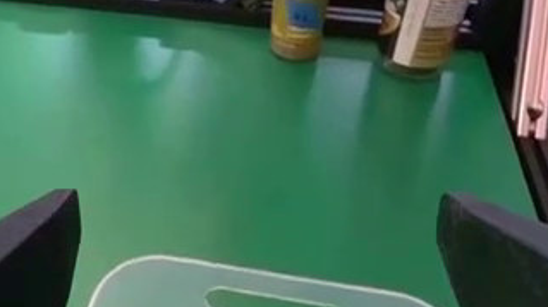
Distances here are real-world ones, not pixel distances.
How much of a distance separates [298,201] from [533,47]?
217 millimetres

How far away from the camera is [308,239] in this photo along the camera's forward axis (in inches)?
13.38

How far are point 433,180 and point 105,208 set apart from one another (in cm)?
21.4

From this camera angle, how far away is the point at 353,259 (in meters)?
0.33

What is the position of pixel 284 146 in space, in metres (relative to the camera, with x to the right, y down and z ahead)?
(0.006, -0.005, 0.395)

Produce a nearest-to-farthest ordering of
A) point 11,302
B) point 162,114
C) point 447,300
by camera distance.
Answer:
point 11,302
point 447,300
point 162,114

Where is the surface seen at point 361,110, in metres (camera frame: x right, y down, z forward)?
(0.064, -0.033, 0.431)

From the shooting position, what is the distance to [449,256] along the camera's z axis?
0.11 metres

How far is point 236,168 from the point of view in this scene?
0.38 m

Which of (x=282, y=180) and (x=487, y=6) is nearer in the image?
(x=282, y=180)

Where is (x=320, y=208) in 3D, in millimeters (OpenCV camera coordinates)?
(27, 34, 358)

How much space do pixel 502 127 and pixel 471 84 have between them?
0.05m

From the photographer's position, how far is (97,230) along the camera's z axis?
327 mm

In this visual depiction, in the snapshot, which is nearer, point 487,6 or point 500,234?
point 500,234

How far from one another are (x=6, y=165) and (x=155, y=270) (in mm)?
193

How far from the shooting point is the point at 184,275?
0.22 m

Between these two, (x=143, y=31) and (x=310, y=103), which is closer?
(x=310, y=103)

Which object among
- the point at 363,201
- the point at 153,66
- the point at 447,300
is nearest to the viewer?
the point at 447,300

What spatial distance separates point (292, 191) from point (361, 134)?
0.08 meters

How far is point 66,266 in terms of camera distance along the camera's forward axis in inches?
3.68

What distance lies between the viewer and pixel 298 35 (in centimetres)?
45.1

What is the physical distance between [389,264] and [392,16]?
19.8cm

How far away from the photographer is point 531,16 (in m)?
0.43
